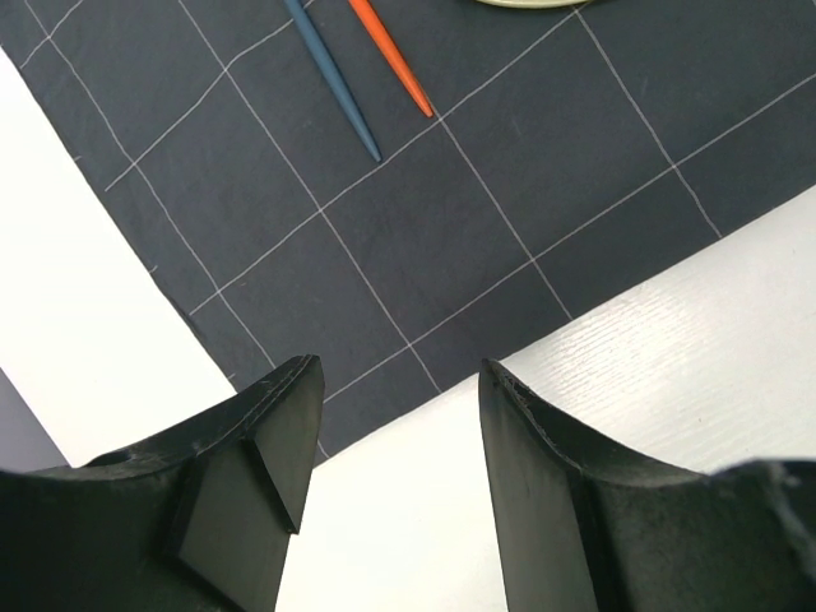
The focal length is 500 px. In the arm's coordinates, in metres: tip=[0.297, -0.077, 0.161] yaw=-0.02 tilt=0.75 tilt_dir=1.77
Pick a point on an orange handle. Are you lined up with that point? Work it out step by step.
Orange handle: at (392, 58)
Where the gripper would land if it went straight down: (459, 299)
Offset right in the image ~ -0.039 m
Offset up in the image ~ 0.134 m
Image right, in the arm's axes = (cos(yaw), sin(yaw)) = (cos(-0.02), sin(-0.02)) = (1.000, -0.020)
Image up, in the arm's axes = (-sin(yaw), cos(yaw)) = (0.020, 1.000)
Move = offset right * image right + offset up * image up = -0.039 * (1.000, -0.020) + 0.134 * (0.020, 1.000) = (-0.036, 0.135) m
New position = tip + move = (0.297, -0.077) + (-0.036, 0.135) = (0.261, 0.058) m
Length of the move = sqrt((-0.036)**2 + 0.135**2) = 0.140 m
Lined up (within 0.02 m)? 0.140 >= 0.02, so no
